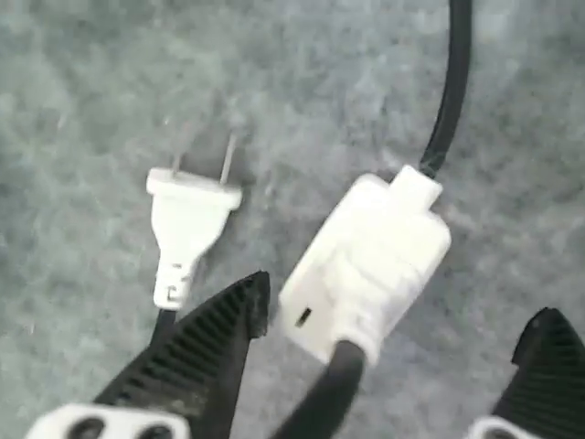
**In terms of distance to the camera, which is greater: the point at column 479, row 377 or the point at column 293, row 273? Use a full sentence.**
Depth comparison of the point at column 479, row 377 and the point at column 293, row 273: the farther is the point at column 479, row 377.

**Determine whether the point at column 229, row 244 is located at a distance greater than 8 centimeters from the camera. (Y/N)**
Y

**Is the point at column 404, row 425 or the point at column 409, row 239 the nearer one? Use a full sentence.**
Between the point at column 404, row 425 and the point at column 409, row 239, the one more in the foreground is the point at column 409, row 239.

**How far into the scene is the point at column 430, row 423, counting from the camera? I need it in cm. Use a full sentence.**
The distance from the camera to the point at column 430, row 423 comes out to 14.5 centimeters.

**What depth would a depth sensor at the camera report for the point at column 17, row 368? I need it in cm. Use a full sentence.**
Seen from the camera, the point at column 17, row 368 lies at a depth of 13.6 centimeters.

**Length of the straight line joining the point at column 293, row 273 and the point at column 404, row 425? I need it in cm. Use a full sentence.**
From the point at column 293, row 273 to the point at column 404, row 425 it is 7.4 centimeters.

